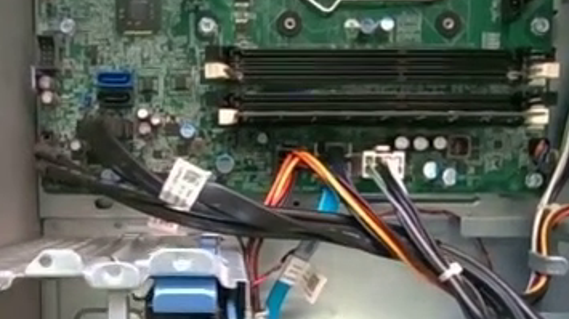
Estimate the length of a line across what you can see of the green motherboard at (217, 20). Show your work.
Physical size ~ 24.4 cm
Endpoints: (37, 20), (552, 20)
Size in the image = 552 - 37 = 515 px
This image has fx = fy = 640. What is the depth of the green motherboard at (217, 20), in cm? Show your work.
Depth = focal length * physical size / size in the image = 640 * 24.4 / 515 = 30.3 cm
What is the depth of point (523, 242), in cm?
31.6
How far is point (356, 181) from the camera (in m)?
0.30
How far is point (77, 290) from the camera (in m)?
0.33
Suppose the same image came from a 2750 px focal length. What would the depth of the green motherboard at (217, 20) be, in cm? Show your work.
Depth = focal length * physical size / size in the image = 2750 * 24.4 / 515 = 130.3 cm
